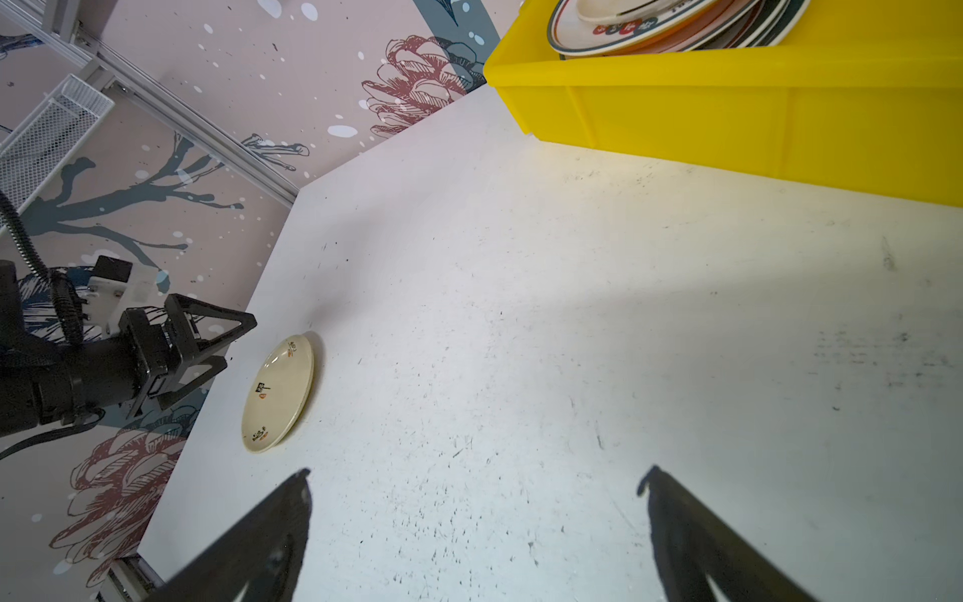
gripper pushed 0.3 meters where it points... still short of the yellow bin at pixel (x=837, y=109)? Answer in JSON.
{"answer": false}
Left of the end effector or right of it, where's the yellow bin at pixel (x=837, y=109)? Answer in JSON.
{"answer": "right"}
